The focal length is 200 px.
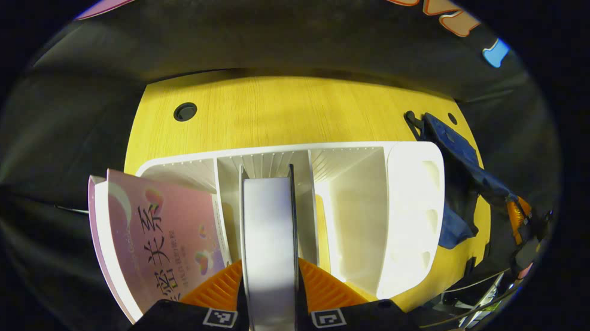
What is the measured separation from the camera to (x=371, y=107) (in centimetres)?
44.5

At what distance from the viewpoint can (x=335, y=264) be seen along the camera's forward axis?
0.319 m

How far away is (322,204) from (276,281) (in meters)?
0.255

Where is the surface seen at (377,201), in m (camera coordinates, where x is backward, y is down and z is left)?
(-0.199, 0.043, -0.094)

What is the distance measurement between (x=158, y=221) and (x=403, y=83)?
63.8 cm

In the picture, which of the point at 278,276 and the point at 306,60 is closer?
the point at 278,276

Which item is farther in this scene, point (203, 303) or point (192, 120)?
point (192, 120)

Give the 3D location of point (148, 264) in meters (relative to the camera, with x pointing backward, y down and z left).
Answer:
(-0.084, 0.076, 0.099)

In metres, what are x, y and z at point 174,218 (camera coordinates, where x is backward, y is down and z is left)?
(-0.139, 0.053, 0.106)

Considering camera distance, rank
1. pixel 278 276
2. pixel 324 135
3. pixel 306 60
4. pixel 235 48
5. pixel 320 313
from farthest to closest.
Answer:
pixel 324 135 > pixel 306 60 > pixel 235 48 > pixel 278 276 > pixel 320 313

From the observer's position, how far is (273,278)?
0.318 ft

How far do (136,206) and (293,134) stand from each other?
334mm

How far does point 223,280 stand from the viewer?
93 mm

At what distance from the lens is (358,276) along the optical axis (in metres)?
0.245

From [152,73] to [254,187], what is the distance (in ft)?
1.153

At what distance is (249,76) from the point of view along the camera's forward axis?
0.421 metres

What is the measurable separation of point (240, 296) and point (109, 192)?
0.339ft

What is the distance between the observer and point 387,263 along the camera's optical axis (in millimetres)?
178

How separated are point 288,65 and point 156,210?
0.361 metres

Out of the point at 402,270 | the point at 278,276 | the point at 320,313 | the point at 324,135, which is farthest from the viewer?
the point at 324,135

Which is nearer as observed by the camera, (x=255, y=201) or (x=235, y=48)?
(x=255, y=201)

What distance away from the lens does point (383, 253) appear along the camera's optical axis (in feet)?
0.595

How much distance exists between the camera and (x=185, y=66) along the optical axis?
26.5 cm
